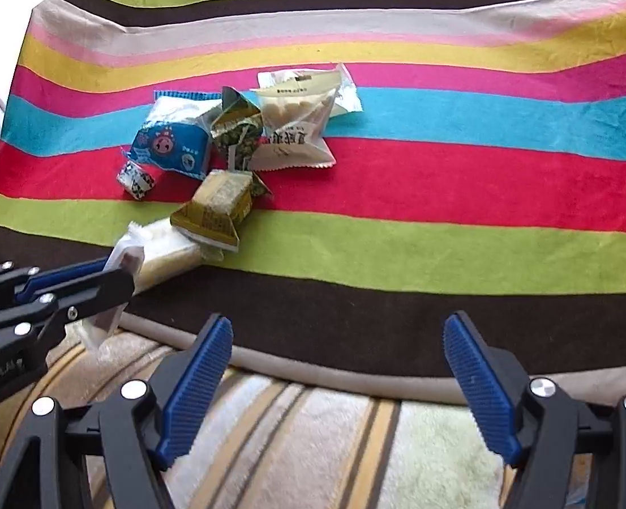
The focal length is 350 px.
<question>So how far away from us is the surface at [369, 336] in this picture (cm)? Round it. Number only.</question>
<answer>17</answer>
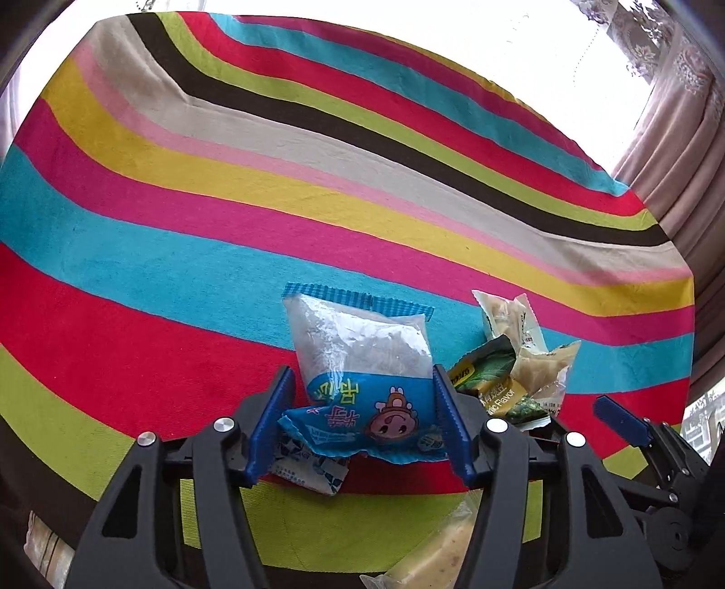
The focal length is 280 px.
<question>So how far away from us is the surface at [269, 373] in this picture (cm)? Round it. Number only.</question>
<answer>13</answer>
